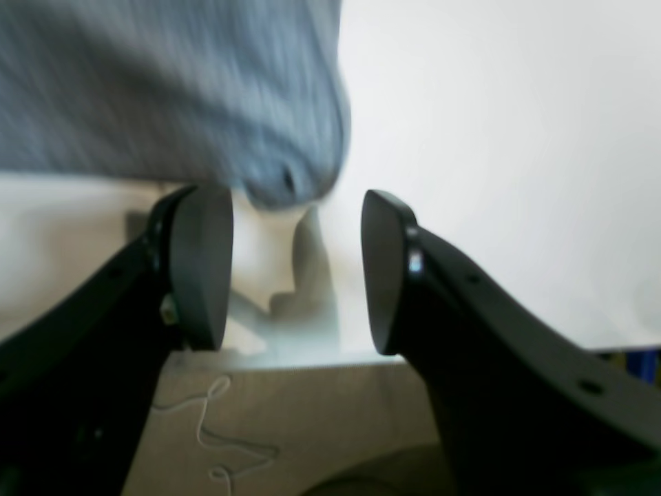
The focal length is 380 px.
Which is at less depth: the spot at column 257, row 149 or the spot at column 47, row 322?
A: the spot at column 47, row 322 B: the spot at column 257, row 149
A: the spot at column 47, row 322
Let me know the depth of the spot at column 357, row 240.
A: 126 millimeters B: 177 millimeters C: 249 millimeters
B: 177 millimeters
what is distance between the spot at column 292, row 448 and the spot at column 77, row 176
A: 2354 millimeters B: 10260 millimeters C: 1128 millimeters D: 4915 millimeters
C: 1128 millimeters
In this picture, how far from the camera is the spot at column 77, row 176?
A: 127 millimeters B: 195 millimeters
A: 127 millimeters
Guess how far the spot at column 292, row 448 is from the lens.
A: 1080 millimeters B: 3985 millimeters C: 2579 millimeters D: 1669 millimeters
A: 1080 millimeters
